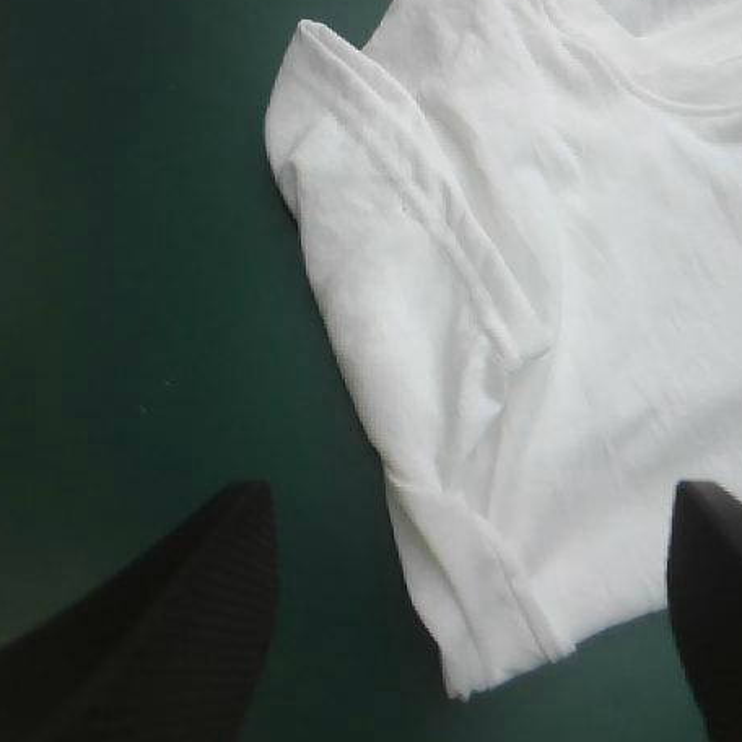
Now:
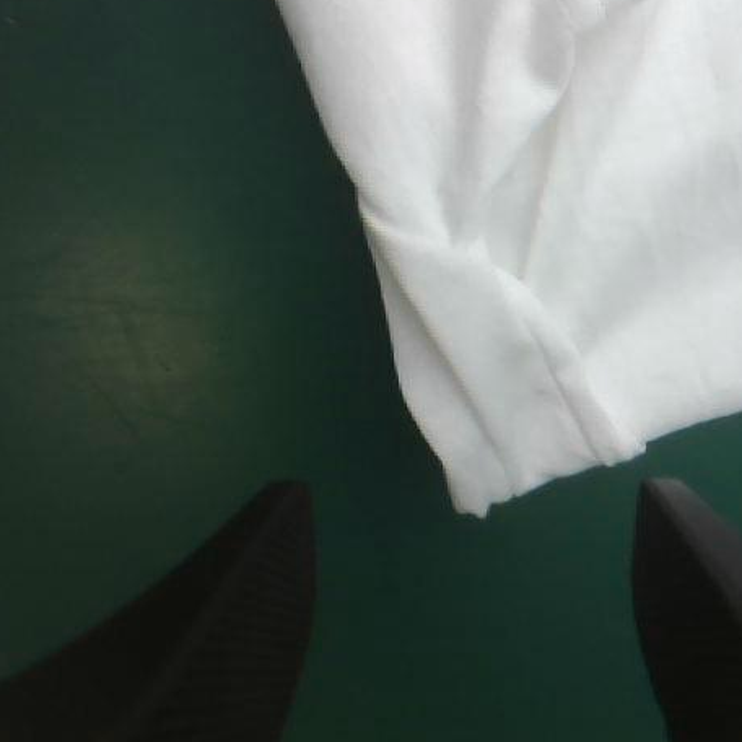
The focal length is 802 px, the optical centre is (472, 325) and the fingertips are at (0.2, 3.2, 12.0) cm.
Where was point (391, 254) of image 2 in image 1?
[406, 500]
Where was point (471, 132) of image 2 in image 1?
[453, 426]
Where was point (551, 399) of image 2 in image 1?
[509, 604]
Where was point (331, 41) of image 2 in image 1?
[372, 381]
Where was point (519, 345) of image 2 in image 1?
[487, 559]
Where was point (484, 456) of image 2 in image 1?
[467, 644]
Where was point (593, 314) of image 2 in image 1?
[532, 546]
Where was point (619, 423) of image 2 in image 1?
[556, 625]
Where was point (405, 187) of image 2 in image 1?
[415, 460]
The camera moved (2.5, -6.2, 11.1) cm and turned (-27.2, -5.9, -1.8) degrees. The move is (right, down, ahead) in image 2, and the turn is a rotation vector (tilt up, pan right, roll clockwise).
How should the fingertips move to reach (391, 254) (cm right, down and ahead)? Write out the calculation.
Match in image 1: (406, 500)
Lens distortion: small
Corrected for the turn = (406, 500) rotated by (27.2, 5.9, 1.8) degrees = (491, 111)
Parallax in y = 111 - 254 = -143 px
Pixels from centre = 111 - 325 = -214 px
Depth = (focal length * move down - pixels from centre * move ahead) / parallax = (802 * (-6.2) - (-214) * 11.1) / (-143) = (-4972.4 - (-2375.4)) / (-143) = -2597 / (-143) = 18.2 cm
Right of the camera = (x - centre x) * depth / focal length = (391 - 472) * 18.2 / 802 = -1.8 cm
Down from the camera = (y - centre y) * depth / focal length = (254 - 325) * 18.2 / 802 = -1.6 cm
From the fingertips = (right, down, depth) - fingertips = (-1.8, -1.6, 18.2) - (0.2, 3.2, 12.0) = (-2.0, -4.8, 6.2) cm
Would the fingertips close on that exact spot? no
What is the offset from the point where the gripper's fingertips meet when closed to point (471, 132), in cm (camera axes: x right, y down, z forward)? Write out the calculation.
Match in image 1: (453, 426)
Lens distortion: small
Corrected for the turn = (453, 426) rotated by (27.2, 5.9, 1.8) degrees = (542, 33)
Parallax in y = 33 - 132 = -99 px
Pixels from centre = 33 - 325 = -292 px
Depth = (focal length * move down - pixels from centre * move ahead) / parallax = (802 * (-6.2) - (-292) * 11.1) / (-99) = (-4972.4 - (-3241.2)) / (-99) = -1731.2 / (-99) = 17.5 cm
Right of the camera = (x - centre x) * depth / focal length = (471 - 472) * 17.5 / 802 = 0.0 cm
Down from the camera = (y - centre y) * depth / focal length = (132 - 325) * 17.5 / 802 = -4.2 cm
From the fingertips = (right, down, depth) - fingertips = (0.0, -4.2, 17.5) - (0.2, 3.2, 12.0) = (-0.2, -7.4, 5.5) cm
Would the fingertips close on that exact spot? no
